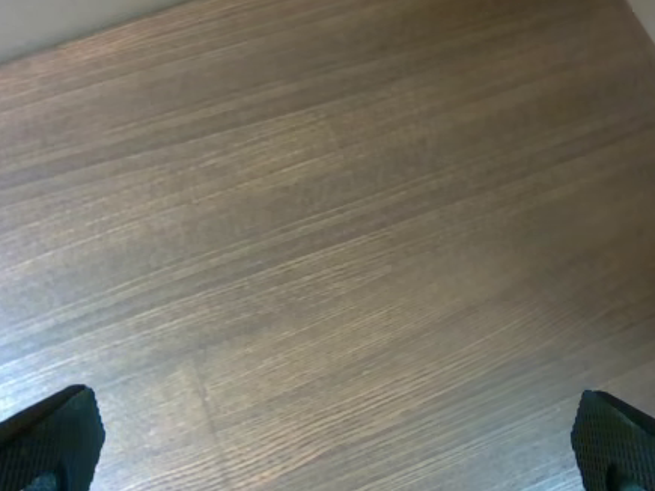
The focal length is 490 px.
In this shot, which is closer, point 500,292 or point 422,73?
point 500,292

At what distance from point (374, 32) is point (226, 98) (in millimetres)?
145

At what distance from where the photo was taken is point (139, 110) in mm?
404

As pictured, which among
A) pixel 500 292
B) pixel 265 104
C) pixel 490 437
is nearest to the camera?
pixel 490 437

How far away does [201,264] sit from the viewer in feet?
1.24

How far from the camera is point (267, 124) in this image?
40.7 cm

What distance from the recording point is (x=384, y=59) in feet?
1.40

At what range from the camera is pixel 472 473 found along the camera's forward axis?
0.35 metres

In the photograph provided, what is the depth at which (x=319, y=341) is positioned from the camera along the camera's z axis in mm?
371

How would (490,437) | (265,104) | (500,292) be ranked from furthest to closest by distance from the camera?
(265,104)
(500,292)
(490,437)

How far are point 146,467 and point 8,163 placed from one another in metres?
0.26

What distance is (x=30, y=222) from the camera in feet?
1.25

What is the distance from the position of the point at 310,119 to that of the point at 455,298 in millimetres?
189

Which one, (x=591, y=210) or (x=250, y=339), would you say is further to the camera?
(x=591, y=210)

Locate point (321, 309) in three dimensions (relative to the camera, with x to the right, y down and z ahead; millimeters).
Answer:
(-4, 49, 376)

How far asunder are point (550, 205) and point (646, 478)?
36.4 centimetres

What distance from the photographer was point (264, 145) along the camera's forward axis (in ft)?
1.32

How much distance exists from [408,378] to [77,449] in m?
0.30

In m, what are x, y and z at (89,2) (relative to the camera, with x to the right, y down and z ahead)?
(-0.191, -0.196, 0.389)

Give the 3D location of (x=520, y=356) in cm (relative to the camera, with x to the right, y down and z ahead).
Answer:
(14.9, 8.5, 37.5)

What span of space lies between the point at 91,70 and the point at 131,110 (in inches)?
2.05

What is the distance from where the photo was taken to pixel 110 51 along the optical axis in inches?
16.28

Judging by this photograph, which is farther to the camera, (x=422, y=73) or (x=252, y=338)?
(x=422, y=73)
